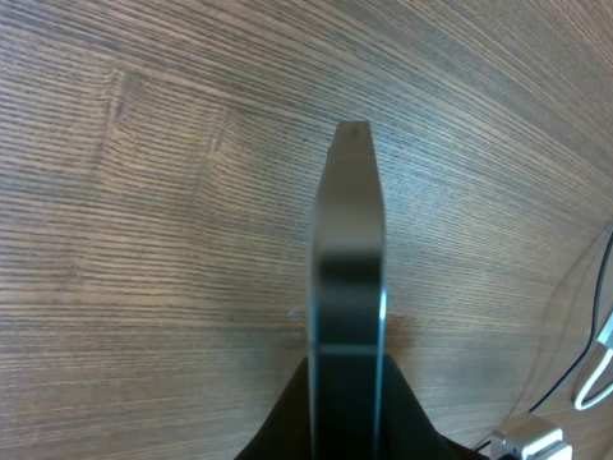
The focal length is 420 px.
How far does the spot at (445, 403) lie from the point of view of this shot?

35.2 centimeters, roughly.

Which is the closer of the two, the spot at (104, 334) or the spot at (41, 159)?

The closer one is the spot at (41, 159).

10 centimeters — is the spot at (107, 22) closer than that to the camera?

no

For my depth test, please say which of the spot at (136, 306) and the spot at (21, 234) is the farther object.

My answer is the spot at (136, 306).

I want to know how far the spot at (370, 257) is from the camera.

Approximately 6.0 centimeters.

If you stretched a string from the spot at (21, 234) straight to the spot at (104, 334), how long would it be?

Around 5.5 centimeters.

